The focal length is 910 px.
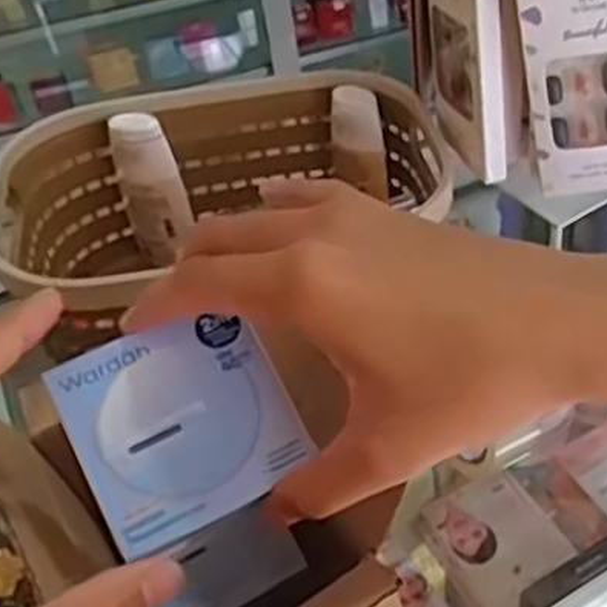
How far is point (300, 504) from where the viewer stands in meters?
0.270

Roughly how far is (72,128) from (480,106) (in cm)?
21.9

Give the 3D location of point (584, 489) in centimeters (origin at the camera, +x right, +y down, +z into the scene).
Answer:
(20.0, 13.3, 62.2)

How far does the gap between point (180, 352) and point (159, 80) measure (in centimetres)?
168.2

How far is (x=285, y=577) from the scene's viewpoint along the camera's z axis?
370 mm

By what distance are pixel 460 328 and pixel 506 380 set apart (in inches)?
0.75

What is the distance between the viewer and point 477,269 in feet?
0.790

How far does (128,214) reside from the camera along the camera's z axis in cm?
55.4

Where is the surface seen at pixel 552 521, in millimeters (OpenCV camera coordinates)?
(173, 153, 611)

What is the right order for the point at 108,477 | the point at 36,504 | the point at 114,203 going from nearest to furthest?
the point at 108,477, the point at 36,504, the point at 114,203

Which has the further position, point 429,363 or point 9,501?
point 9,501

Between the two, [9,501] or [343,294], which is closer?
[343,294]

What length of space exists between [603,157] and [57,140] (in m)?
0.280

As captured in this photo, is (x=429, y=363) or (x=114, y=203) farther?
(x=114, y=203)

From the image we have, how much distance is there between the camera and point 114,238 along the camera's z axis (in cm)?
56.1

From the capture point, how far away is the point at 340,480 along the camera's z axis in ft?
0.850

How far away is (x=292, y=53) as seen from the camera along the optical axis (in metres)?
1.843

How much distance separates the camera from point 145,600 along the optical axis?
25.2 centimetres

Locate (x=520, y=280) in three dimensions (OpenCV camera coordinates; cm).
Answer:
(5.8, -0.6, 23.7)

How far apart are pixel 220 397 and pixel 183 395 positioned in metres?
0.011

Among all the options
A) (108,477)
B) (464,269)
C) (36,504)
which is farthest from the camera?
(36,504)

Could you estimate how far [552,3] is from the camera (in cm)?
37.8

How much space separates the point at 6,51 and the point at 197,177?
1348 millimetres
